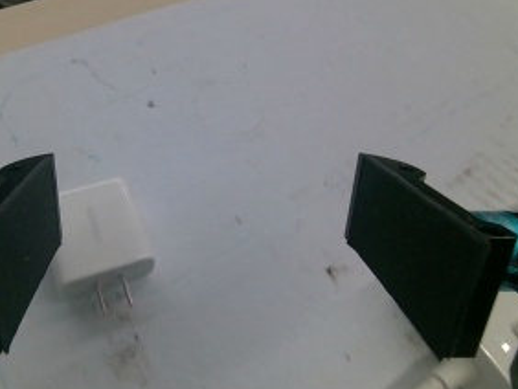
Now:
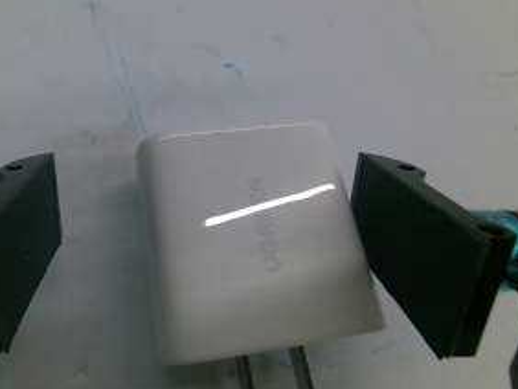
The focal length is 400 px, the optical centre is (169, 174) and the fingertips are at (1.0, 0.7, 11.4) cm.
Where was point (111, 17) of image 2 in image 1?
[26, 142]
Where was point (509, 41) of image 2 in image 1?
[245, 116]
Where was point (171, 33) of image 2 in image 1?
[59, 145]
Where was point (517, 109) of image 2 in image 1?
[249, 151]
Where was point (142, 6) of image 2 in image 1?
[42, 133]
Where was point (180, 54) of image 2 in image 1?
[64, 155]
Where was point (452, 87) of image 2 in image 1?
[214, 146]
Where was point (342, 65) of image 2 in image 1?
[154, 145]
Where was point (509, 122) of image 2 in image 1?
[245, 159]
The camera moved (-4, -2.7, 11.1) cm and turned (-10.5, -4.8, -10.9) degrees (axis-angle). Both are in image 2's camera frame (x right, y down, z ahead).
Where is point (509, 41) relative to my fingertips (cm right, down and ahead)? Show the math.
In image 1: (245, 116)
Lens distortion: small
With the camera's turn undone = (245, 116) rotated by (10.5, 4.8, 10.9) degrees = (302, 57)
Parallax in x = 302 - 509 = -207 px
Pixels from centre = 302 - 169 = 133 px
Depth = (focal length * move right - pixels from centre * move ahead) / parallax = (400 * (-4) - 133 * 11.1) / (-207) = (-1600 - 1476.3) / (-207) = -3076.3 / (-207) = 14.9 cm
Right of the camera = (x - centre x) * depth / focal length = (509 - 169) * 14.9 / 400 = 12.7 cm
Down from the camera = (y - centre y) * depth / focal length = (41 - 174) * 14.9 / 400 = -5.0 cm
From the fingertips = (right, down, depth) - fingertips = (12.7, -5.0, 14.9) - (1.0, 0.7, 11.4) = (11.7, -5.7, 3.5) cm
Between the fingers? no
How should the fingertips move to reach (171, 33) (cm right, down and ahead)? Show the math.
In image 1: (59, 145)
Lens distortion: small
With the camera's turn undone = (59, 145) rotated by (10.5, 4.8, 10.9) degrees = (106, 53)
Parallax in x = 106 - 171 = -65 px
Pixels from centre = 106 - 169 = -63 px
Depth = (focal length * move right - pixels from centre * move ahead) / parallax = (400 * (-4) - (-63) * 11.1) / (-65) = (-1600 - (-699.3)) / (-65) = -900.7 / (-65) = 13.9 cm
Right of the camera = (x - centre x) * depth / focal length = (171 - 169) * 13.9 / 400 = 0.1 cm
Down from the camera = (y - centre y) * depth / focal length = (33 - 174) * 13.9 / 400 = -4.9 cm
From the fingertips = (right, down, depth) - fingertips = (0.1, -4.9, 13.9) - (1.0, 0.7, 11.4) = (-0.9, -5.6, 2.5) cm
Between the fingers? no
